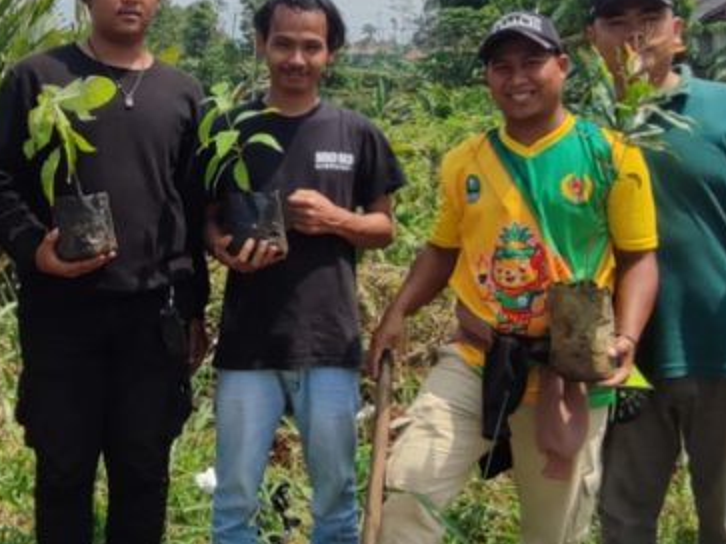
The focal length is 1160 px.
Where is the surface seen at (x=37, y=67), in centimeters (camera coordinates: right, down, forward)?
(-85, -53, 291)

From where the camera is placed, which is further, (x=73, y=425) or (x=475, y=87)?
(x=475, y=87)

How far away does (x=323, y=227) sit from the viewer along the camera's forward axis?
304 cm

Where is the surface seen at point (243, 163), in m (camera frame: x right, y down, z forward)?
(-0.32, -0.29, 3.03)

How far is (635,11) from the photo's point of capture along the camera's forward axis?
3125 millimetres

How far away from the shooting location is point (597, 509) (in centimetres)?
354

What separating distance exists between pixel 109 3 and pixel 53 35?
3.22 m

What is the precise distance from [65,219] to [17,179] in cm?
33

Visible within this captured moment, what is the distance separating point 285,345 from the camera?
306 cm

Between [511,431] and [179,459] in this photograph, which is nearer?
[511,431]

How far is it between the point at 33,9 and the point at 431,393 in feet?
12.3

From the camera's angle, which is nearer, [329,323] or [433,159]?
[329,323]

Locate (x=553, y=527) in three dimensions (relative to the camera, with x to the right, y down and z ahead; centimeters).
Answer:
(46, 63, 307)

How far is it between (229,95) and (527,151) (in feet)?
2.75

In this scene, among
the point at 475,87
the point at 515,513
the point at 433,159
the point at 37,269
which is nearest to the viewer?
the point at 37,269

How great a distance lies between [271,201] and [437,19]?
42.5ft

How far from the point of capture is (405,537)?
9.79ft

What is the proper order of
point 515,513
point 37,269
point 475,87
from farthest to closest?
1. point 475,87
2. point 515,513
3. point 37,269

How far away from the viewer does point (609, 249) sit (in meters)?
3.02

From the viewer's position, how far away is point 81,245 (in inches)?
109

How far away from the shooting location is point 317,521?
10.8 ft

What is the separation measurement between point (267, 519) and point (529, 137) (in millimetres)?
1682

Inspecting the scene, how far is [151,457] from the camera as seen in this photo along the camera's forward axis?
123 inches
